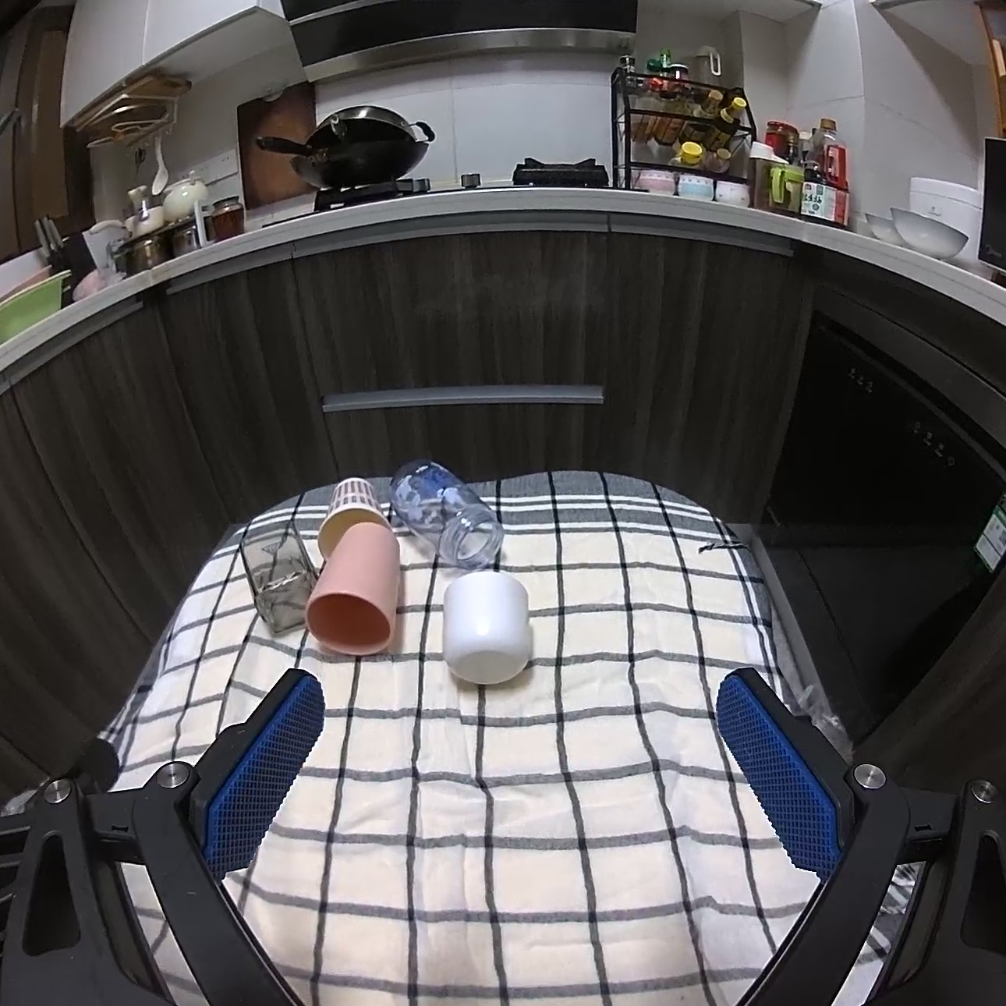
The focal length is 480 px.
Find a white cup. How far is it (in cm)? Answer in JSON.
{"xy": [487, 642], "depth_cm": 33.1}
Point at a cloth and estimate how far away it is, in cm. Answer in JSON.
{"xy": [552, 839], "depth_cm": 26.3}
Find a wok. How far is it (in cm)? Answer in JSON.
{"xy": [362, 146], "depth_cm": 72.8}
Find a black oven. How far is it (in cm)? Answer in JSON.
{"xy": [908, 483], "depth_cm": 51.2}
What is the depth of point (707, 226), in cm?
67.7
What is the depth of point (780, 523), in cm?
96.0
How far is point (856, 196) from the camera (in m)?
0.60
